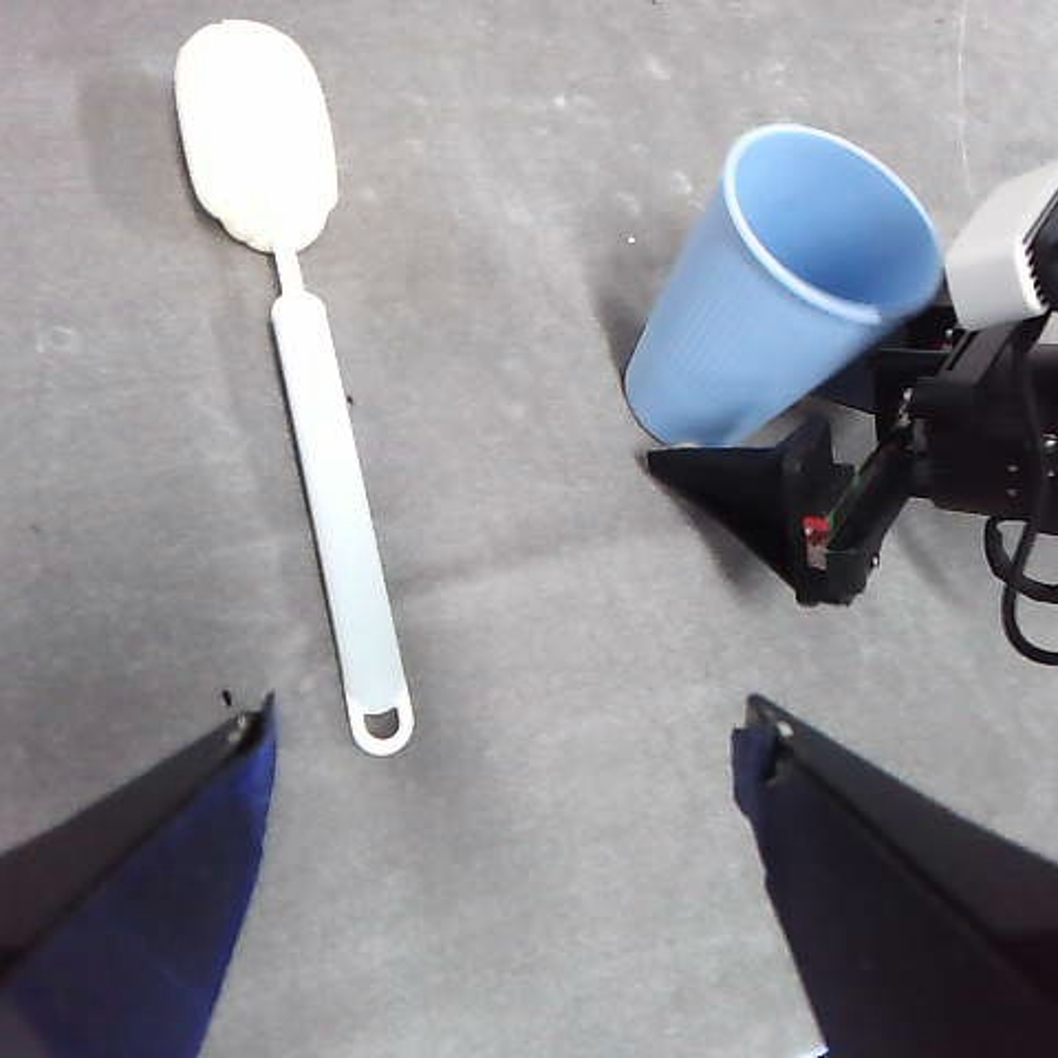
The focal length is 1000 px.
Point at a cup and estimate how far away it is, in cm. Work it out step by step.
Location: (779, 285)
Edges: (680, 256), (868, 348)
Span in pixels = √((868 - 680)² + (348 - 256)²) = 209 px
True span ≈ 7.0 cm
Depth = focal length × true span / span in pixels = 1000 × 7.0 / 209 = 33.5 cm
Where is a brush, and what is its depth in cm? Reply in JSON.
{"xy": [329, 508], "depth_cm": 32.3}
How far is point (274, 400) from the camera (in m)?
0.356
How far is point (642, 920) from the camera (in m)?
0.308
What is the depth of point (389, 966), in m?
0.280
